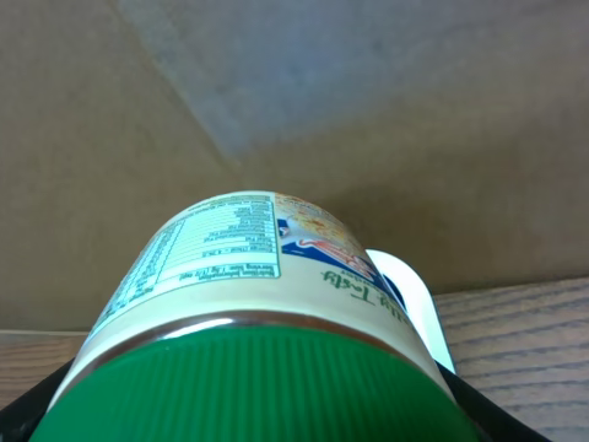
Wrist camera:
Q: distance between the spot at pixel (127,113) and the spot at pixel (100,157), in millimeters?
around 35 mm
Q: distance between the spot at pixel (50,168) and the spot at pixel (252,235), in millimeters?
around 178 mm
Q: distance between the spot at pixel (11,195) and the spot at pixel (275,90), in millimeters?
around 181 mm
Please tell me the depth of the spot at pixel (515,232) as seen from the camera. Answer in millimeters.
around 184 mm
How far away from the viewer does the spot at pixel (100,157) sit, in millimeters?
around 189 mm
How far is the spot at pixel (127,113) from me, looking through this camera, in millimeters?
around 167 mm
